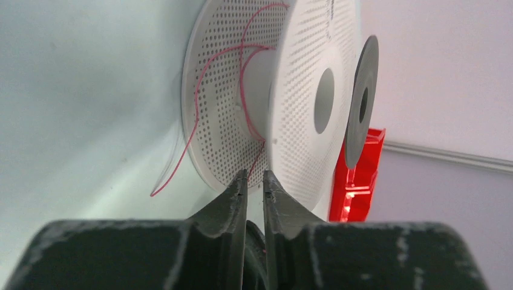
Which would a tape measure from the camera show a smaller reading for, the grey spool at (366, 75) or the white perforated spool at (223, 151)? -> The white perforated spool.
Printed on a clear overhead transparency and flipped over, which side of the white perforated spool at (223, 151) would the grey spool at (366, 75) show up on, left or right? -> Left.
If the white perforated spool at (223, 151) and the grey spool at (366, 75) were accidentally swapped, on which side of the white perforated spool at (223, 151) would the grey spool at (366, 75) then be, left or right? -> Left.
Cropping away the upper part of the picture bit by bit, which of the grey spool at (366, 75) or the white perforated spool at (223, 151) is the last to remain? -> The white perforated spool.
